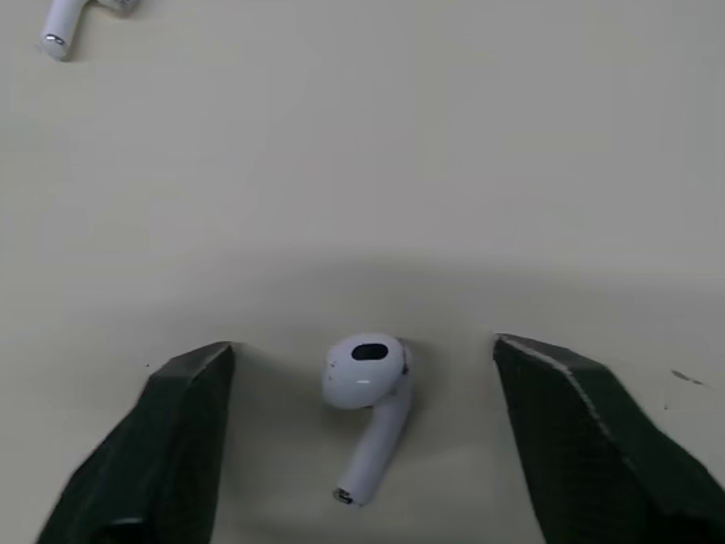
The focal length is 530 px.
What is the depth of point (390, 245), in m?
0.11
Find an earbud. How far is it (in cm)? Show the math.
Location: (369, 368)
Endpoints: (367, 333), (367, 503)
Apparent size = 503 − 333 = 170 px
Physical size ≈ 3.1 cm
Depth = focal length × physical size / apparent size = 530 × 3.1 / 170 = 9.7 cm
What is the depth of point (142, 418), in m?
0.07
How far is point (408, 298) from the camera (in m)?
0.10
